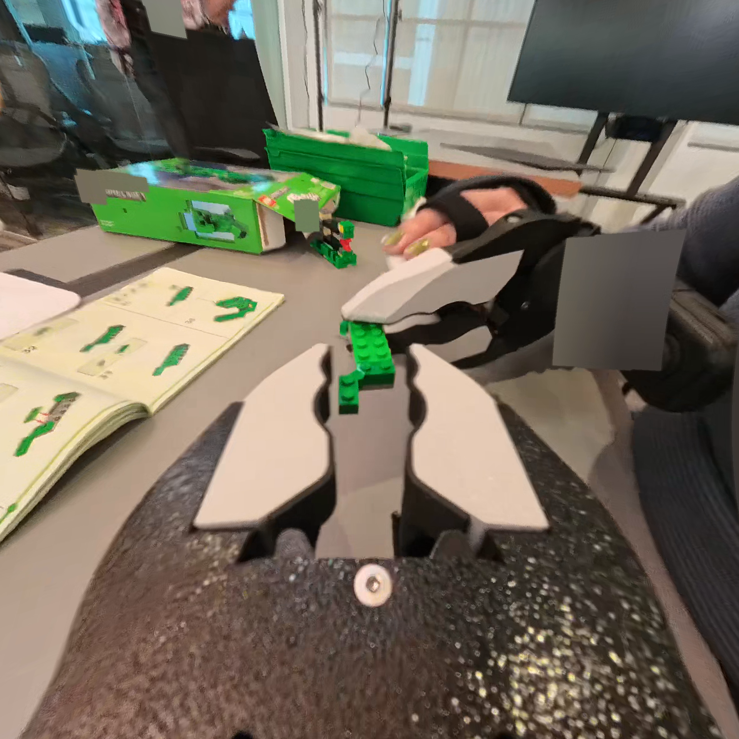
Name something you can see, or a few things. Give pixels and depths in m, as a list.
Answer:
- open instruction booklet [120, 351]: 0.280 m
- green set box [192, 212]: 0.444 m
- small built model [336, 248]: 0.471 m
- long green lego assembly [370, 354]: 0.139 m
- grey table [80, 540]: 0.169 m

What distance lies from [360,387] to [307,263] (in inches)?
15.08

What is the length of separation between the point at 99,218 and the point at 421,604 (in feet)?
2.162

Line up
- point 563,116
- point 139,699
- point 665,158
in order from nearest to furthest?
1. point 139,699
2. point 665,158
3. point 563,116

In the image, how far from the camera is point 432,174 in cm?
73.4

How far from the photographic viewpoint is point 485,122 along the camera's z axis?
331.0 cm

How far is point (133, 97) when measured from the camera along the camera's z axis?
265.0 cm

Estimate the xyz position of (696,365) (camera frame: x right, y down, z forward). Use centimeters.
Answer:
(13.5, -0.2, 12.8)

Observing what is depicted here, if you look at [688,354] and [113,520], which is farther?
[113,520]

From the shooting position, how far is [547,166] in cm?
79.1

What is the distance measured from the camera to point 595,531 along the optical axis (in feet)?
0.200

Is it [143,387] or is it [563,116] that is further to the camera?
[563,116]

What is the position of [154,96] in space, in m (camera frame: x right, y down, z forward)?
(-0.790, -1.001, 1.137)

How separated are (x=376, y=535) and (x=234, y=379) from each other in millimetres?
175

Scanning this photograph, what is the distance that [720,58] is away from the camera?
1710mm

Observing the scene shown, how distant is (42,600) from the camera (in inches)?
5.85

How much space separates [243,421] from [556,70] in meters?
2.969

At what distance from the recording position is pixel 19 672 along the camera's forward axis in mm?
130
